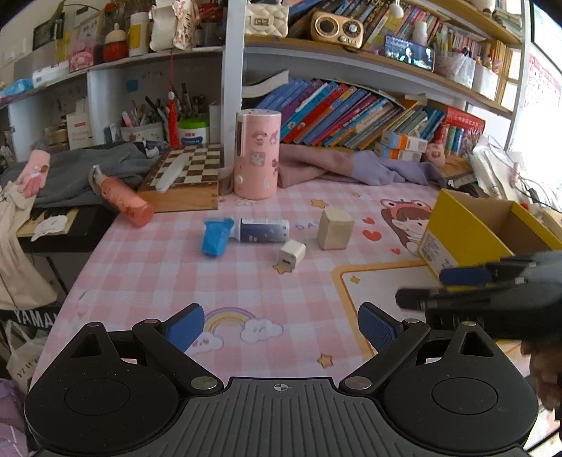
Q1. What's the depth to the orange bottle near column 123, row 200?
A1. 0.369m

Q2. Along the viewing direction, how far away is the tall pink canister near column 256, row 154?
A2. 0.438m

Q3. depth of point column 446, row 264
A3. 0.324m

